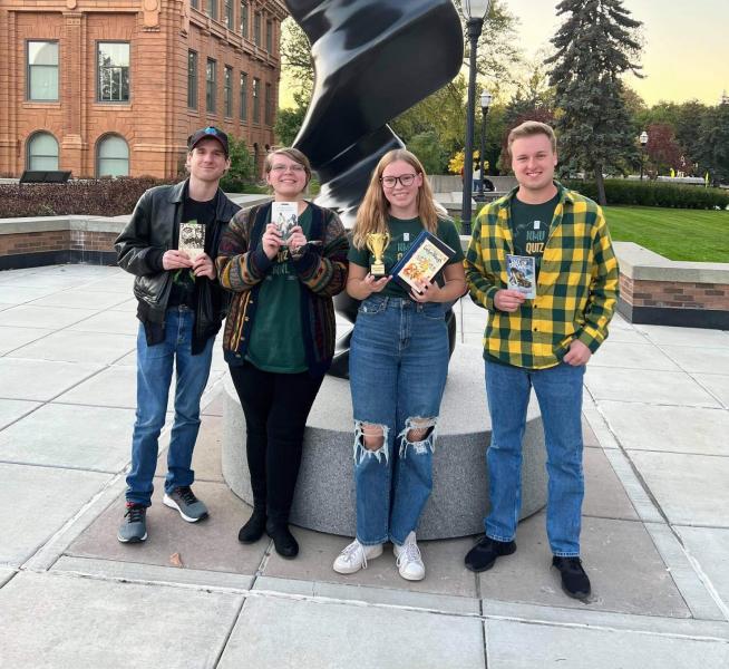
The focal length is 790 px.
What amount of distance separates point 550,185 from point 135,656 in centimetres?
245

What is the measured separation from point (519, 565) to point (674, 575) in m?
0.71

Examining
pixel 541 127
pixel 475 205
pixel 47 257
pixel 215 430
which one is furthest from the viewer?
pixel 475 205

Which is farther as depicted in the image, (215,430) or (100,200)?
(100,200)

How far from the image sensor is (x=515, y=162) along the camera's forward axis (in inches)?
127

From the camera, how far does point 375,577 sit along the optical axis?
3.51 metres

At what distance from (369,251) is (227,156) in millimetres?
921

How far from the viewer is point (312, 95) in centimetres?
482

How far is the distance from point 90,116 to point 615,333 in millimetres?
30842

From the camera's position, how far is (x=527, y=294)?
3.12m

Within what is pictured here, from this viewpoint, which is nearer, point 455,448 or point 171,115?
point 455,448

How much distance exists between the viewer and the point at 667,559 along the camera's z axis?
3807mm

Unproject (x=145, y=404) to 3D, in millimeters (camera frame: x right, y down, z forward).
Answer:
(-1040, 331, 3734)

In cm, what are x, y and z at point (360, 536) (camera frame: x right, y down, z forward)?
(-2, 93, 360)

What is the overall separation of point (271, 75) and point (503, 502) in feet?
161

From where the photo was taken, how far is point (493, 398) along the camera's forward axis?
3.49m

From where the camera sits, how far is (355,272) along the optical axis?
3279 mm

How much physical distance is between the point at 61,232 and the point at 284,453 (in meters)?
11.5

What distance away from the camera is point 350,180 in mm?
5035

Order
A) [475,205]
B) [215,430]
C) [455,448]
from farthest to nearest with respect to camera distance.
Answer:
[475,205]
[215,430]
[455,448]

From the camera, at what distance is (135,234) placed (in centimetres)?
364

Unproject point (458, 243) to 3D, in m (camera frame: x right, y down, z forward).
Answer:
(0.40, -0.38, 3.31)

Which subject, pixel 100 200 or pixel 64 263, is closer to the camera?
pixel 64 263
